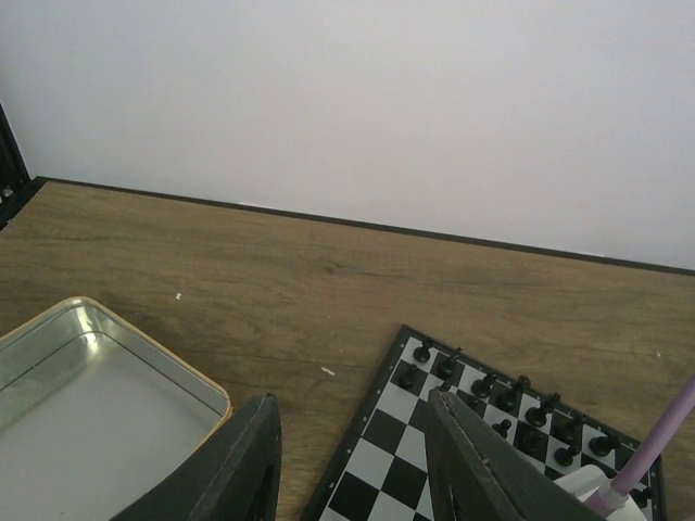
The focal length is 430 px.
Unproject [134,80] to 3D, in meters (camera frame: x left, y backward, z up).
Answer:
(0.257, -0.497, 0.216)

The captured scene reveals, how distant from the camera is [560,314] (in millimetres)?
554

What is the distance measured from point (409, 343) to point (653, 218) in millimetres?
470

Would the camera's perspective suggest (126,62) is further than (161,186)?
No

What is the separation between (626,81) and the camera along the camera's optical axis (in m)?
0.50

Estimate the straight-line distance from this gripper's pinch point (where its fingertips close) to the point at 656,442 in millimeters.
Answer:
156

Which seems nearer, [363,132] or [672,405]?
[672,405]

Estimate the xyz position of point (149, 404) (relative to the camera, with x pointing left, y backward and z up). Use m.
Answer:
(0.179, -0.373, -0.124)

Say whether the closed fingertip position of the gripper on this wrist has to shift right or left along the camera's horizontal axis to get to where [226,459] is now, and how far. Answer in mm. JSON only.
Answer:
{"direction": "left", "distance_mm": 20}

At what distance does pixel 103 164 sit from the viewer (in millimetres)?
574

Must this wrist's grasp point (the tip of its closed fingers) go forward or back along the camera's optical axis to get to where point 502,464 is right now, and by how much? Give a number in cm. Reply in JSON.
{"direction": "back", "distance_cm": 3.4}

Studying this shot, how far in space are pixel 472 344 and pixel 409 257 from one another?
0.488 feet

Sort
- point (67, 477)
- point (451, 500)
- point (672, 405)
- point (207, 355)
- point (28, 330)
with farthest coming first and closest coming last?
point (207, 355) > point (28, 330) > point (67, 477) > point (672, 405) > point (451, 500)

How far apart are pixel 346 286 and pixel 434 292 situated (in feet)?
0.37

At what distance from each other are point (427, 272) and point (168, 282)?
31.8 centimetres

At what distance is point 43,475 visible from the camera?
324mm

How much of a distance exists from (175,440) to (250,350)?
0.352 feet

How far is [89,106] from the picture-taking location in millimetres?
518

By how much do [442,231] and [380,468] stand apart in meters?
0.40

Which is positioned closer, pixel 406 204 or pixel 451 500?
pixel 451 500

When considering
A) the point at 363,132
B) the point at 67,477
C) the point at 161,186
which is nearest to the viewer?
the point at 67,477

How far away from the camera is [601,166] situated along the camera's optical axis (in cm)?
58.2

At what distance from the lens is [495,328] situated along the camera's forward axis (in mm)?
515

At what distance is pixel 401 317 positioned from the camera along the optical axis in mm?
500

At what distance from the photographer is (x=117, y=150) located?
22.02 inches

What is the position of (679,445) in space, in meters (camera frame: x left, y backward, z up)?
(-0.345, -0.443, -0.191)

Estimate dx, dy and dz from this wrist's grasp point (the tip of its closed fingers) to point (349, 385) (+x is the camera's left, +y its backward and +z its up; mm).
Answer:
(3, -327, -86)
